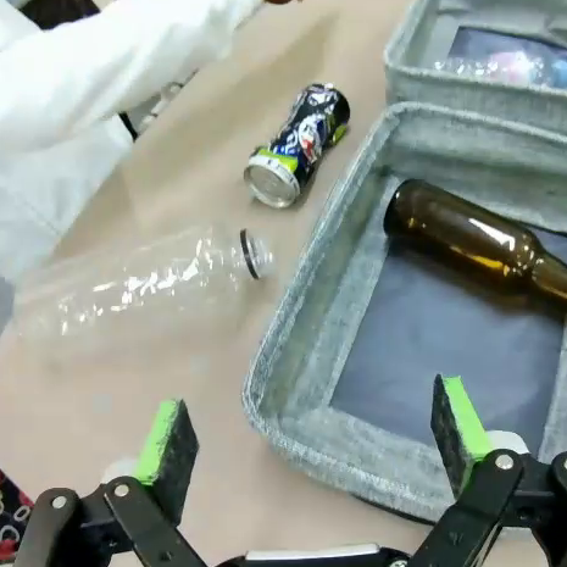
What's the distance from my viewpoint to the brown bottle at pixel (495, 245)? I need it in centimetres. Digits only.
30.1
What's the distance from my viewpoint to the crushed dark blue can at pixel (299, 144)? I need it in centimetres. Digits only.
39.9
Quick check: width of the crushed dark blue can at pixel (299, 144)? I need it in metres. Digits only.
0.050
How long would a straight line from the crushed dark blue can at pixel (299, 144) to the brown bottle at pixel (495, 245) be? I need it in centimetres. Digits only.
20.1
